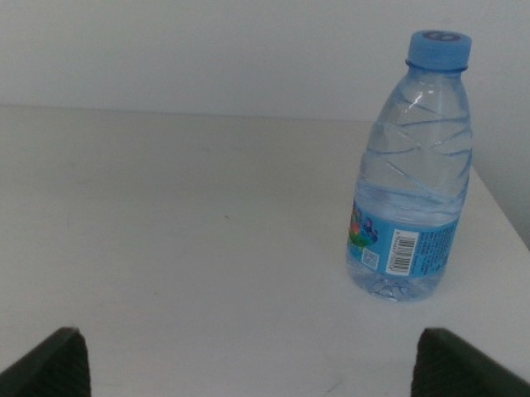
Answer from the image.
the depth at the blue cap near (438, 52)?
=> I'd say 28.9 centimetres.
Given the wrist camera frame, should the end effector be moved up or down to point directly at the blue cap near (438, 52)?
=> I'd say up.
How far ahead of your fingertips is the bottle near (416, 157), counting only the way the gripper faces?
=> The bottle near (416, 157) is 20.7 centimetres ahead.
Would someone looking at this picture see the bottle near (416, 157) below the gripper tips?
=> Nope.
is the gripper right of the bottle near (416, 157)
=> nope
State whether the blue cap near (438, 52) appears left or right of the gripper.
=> For the blue cap near (438, 52), it's right.
